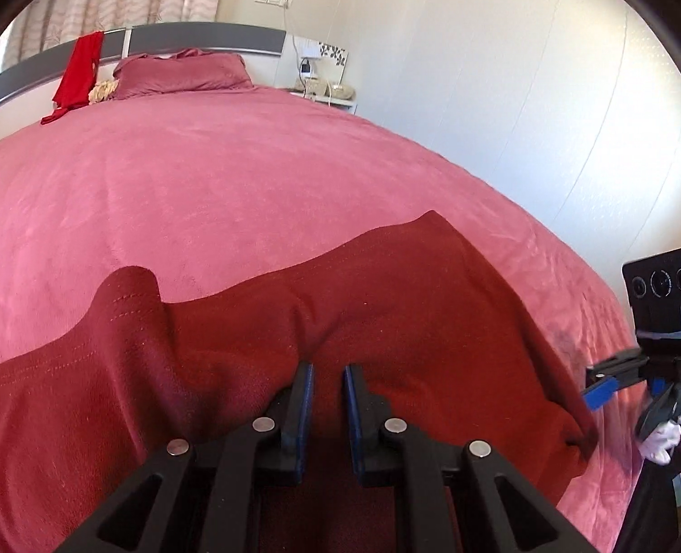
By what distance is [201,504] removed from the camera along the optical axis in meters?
0.05

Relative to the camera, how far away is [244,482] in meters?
0.05

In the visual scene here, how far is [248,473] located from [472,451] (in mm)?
63

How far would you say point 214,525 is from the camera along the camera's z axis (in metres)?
0.04

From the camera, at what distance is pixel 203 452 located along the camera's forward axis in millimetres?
64

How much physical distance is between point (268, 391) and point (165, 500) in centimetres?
6.4

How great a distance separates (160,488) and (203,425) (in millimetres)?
44

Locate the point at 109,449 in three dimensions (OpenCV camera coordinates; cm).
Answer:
(-9.0, 6.5, 6.5)

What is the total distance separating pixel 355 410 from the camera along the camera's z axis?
9.0cm

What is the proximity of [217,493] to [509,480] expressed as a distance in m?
0.07

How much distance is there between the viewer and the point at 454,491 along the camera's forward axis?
59 millimetres

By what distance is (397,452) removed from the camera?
6.8 centimetres

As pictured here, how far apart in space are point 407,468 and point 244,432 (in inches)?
1.88

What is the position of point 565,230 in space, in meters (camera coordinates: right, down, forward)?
(1.169, -0.266, 1.098)

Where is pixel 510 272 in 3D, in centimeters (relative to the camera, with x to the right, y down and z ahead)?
(24.5, -0.9, 35.1)

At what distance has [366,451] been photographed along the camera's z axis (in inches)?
2.73

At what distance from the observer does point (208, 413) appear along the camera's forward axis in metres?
0.09
